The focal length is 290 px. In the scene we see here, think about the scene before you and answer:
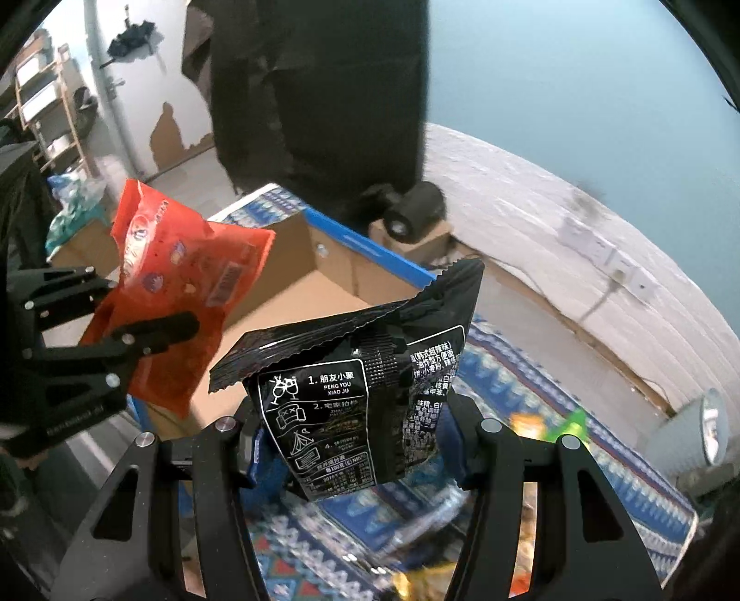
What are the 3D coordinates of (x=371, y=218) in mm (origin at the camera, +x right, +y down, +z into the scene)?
(42, -255, 882)

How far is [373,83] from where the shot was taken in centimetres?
55.3

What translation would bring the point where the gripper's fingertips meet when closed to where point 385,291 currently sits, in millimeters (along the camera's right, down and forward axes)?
(31, -46, 210)

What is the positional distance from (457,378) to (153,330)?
0.933 feet

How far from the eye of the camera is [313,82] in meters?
0.470

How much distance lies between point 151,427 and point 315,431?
205 millimetres

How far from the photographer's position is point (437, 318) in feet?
0.291

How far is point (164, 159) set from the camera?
5.591 ft

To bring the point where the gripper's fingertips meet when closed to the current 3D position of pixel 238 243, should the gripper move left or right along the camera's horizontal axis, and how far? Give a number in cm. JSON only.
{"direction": "left", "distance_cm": 6.6}

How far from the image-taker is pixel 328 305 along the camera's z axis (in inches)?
15.57

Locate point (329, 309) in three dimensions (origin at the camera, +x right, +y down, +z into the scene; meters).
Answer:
(-0.038, 0.014, 0.391)

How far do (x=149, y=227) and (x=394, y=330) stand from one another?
0.407ft

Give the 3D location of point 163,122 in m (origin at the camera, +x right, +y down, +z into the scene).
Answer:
(-1.505, -1.371, 1.510)

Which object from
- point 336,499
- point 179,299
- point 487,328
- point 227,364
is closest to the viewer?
point 227,364

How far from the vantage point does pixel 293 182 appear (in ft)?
2.059

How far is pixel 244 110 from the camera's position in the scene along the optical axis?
51.3cm

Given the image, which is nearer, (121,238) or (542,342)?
(121,238)

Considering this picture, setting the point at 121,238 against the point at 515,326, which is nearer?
the point at 121,238

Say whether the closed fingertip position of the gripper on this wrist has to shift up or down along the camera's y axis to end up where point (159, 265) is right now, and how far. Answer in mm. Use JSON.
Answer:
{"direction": "up", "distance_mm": 53}

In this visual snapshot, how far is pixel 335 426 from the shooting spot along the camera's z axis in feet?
0.268

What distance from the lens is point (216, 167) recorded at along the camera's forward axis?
164.8cm

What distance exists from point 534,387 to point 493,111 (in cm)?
68.0

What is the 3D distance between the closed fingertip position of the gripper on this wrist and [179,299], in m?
0.103

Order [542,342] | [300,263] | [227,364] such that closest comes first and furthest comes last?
[227,364] < [300,263] < [542,342]

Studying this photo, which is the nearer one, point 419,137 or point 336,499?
point 336,499

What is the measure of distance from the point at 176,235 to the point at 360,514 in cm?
27.2

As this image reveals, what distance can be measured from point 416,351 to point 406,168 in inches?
34.56
